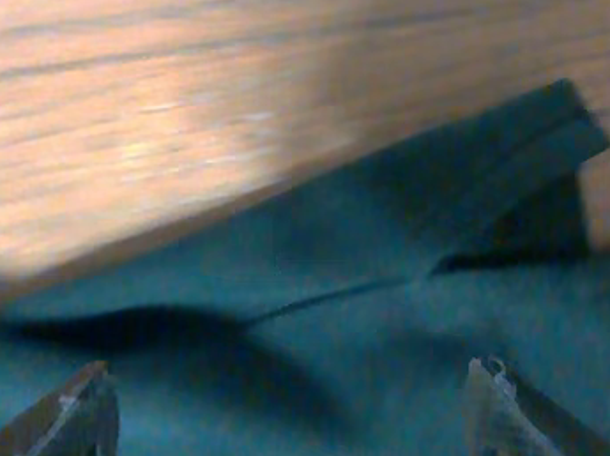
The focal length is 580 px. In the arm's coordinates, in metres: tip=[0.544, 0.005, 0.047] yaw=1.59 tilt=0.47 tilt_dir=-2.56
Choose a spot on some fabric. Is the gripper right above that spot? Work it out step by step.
Fabric: at (289, 333)
Spot straight below the gripper: (339, 329)
Gap right in the picture ≈ -0.013 m
Gap up in the picture ≈ -0.003 m
Picture right, in the arm's axes = (cos(yaw), sin(yaw)) = (cos(1.59), sin(1.59)) = (-0.019, 1.000)
Picture up, in the arm's axes = (-sin(yaw), cos(yaw)) = (-1.000, -0.019)
Move = gap right · picture right + gap up · picture up = -0.013 · (-0.019, 1.000) + (-0.003) · (-1.000, -0.019) = (0.003, -0.013) m
Goal = tip + move = (0.544, 0.005) + (0.003, -0.013) = (0.547, -0.008) m
Length of the move = √(0.003² + (-0.013)²) = 0.013 m
Lined up (within 0.02 m)? 0.013 < 0.02, so yes
